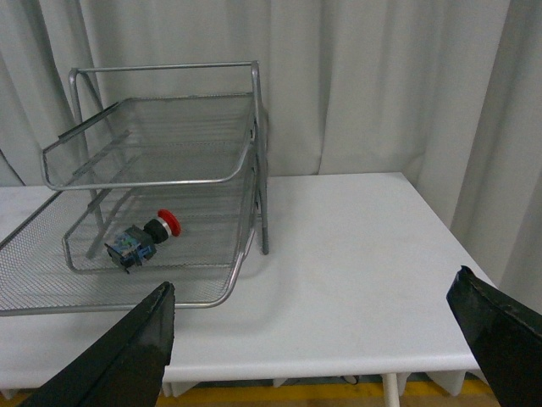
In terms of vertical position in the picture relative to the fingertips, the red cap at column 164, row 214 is further up.
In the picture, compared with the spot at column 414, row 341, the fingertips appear higher.
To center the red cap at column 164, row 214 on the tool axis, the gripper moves 135 millimeters left and 136 millimeters down.
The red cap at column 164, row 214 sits 327 millimeters from the gripper's fingertips.
